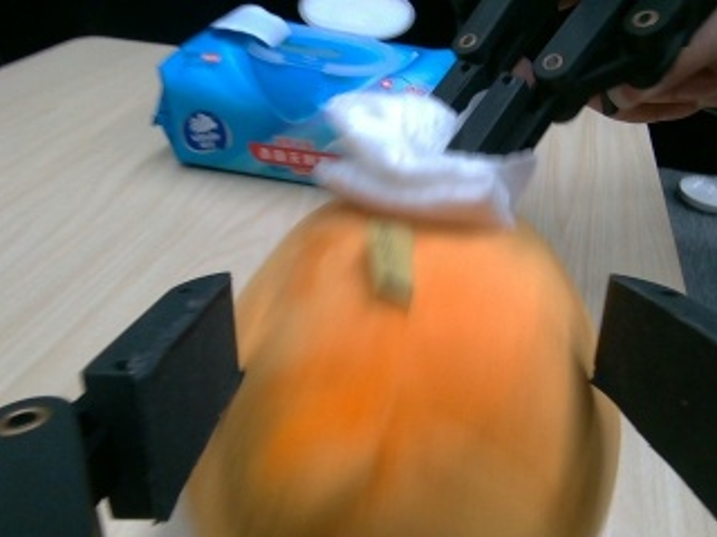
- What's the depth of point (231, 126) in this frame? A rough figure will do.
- 31 centimetres
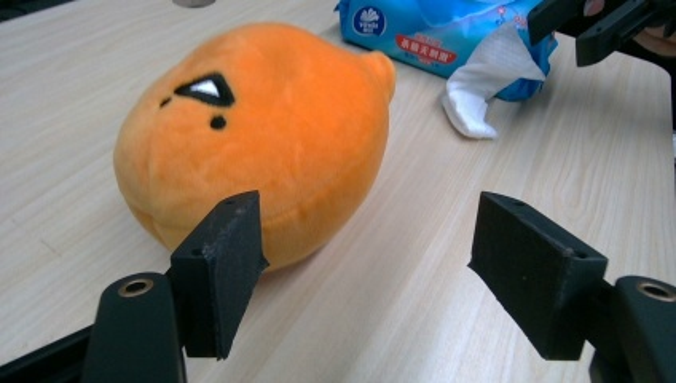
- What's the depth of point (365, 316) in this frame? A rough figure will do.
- 19 centimetres
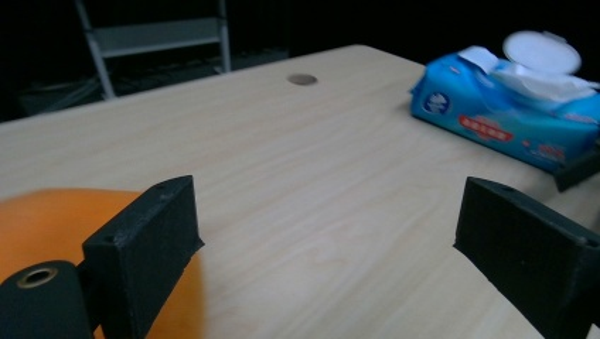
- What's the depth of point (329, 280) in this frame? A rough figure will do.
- 22 centimetres
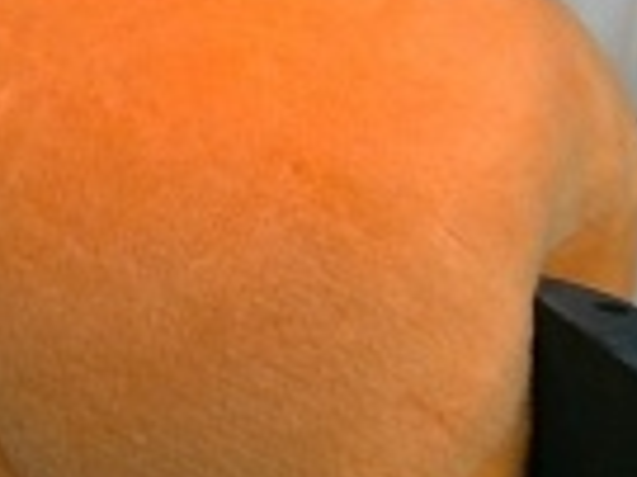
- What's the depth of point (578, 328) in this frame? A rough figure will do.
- 9 centimetres
